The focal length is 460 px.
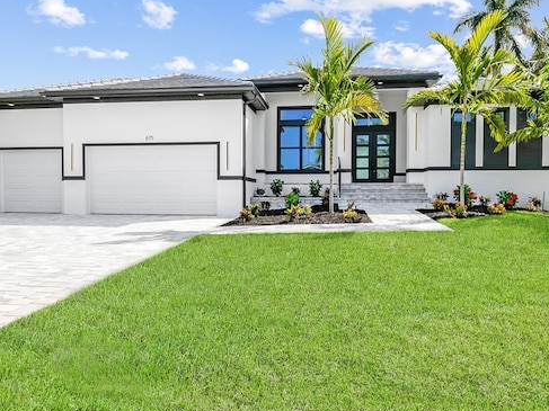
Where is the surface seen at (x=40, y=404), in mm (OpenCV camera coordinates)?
(-1325, 1128, 2564)

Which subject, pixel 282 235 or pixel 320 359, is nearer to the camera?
pixel 320 359

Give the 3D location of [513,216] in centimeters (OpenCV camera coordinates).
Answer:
(566, 27, 1094)

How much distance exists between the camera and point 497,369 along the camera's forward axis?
10.1ft

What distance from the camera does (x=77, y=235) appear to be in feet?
31.5

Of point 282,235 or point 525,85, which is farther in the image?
point 525,85

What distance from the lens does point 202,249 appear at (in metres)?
7.34

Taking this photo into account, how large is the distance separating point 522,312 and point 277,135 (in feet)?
44.5

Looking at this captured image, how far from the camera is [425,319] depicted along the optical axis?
158 inches

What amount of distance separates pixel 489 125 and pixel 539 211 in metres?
2.99

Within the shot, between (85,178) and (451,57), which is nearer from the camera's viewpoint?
(451,57)

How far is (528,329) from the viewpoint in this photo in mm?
3807

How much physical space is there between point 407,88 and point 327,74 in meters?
5.80

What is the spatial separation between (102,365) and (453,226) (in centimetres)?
809

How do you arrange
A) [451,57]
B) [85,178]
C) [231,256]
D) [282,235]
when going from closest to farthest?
[231,256] < [282,235] < [451,57] < [85,178]

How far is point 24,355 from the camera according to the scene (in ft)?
10.5

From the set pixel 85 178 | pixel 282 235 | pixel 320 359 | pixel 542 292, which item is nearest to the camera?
pixel 320 359

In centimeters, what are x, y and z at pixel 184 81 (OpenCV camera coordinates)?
(-287, -395, 1472)

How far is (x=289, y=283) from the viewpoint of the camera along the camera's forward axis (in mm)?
5190

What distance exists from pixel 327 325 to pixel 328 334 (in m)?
0.19

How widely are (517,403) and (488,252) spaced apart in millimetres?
4498

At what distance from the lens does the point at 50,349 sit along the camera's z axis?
3.36 m

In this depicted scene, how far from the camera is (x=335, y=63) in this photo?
11.5m
